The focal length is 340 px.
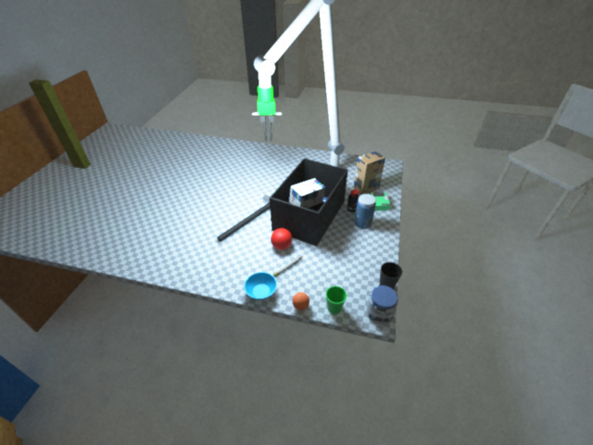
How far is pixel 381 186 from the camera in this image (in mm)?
1568

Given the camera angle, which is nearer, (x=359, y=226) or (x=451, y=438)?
(x=359, y=226)

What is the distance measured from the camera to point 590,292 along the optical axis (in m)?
1.994

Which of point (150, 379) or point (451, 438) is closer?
point (451, 438)

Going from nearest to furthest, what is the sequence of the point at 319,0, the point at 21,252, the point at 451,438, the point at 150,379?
the point at 319,0 → the point at 21,252 → the point at 451,438 → the point at 150,379

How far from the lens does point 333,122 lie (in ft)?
4.748

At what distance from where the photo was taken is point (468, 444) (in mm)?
1433

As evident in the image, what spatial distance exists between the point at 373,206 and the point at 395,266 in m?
0.274

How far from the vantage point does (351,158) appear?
68.86 inches

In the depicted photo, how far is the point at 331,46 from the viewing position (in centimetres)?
122.2

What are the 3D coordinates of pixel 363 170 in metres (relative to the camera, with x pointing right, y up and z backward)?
(0.287, 0.224, -1.439)

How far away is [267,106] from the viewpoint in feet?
4.147

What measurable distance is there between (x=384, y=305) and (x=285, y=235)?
17.26 inches

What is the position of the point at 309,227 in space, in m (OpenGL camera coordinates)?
(0.046, -0.019, -1.246)

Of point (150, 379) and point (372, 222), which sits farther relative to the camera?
point (150, 379)

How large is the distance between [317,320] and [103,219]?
0.997 meters

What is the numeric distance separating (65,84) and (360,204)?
164.1 centimetres

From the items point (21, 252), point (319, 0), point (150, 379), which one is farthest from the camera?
point (150, 379)

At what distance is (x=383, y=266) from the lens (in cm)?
111.0

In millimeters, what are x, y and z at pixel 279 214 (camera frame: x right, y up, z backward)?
(-65, 30, -1276)

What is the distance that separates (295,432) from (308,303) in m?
0.775

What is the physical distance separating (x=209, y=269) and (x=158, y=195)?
532 millimetres

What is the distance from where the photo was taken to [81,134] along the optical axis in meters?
1.884
